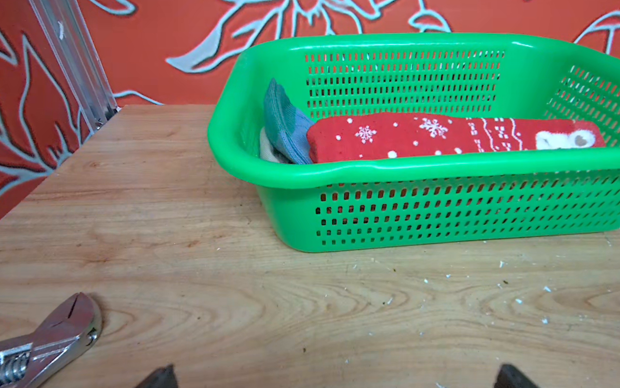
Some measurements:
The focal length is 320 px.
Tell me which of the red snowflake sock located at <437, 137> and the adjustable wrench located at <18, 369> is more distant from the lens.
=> The red snowflake sock
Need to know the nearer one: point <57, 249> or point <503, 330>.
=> Point <503, 330>
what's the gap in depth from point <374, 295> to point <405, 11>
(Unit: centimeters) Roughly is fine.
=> 22 centimetres
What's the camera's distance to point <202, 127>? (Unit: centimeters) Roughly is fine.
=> 42 centimetres
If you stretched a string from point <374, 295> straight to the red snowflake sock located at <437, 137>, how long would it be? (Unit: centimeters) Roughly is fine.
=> 12 centimetres
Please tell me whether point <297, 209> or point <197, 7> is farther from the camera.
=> Point <197, 7>
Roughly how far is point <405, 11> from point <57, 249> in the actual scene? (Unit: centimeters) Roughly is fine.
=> 47 centimetres
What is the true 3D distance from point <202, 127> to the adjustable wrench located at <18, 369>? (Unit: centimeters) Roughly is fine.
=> 30 centimetres
